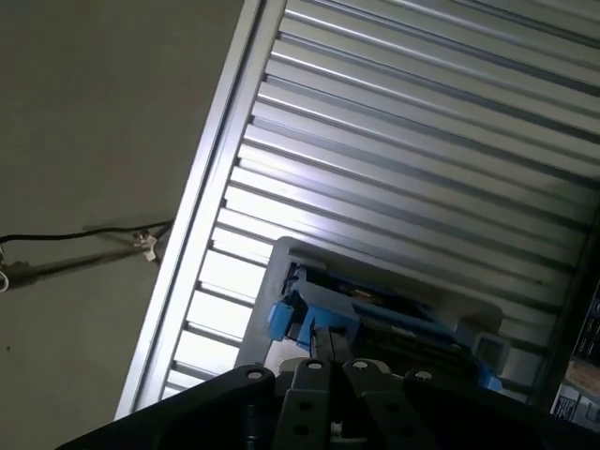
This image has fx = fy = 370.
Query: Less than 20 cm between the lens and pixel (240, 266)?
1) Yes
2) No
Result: 2)
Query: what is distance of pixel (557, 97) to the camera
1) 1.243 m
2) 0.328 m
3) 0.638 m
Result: 2)
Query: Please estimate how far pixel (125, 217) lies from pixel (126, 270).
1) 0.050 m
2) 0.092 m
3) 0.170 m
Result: 3)
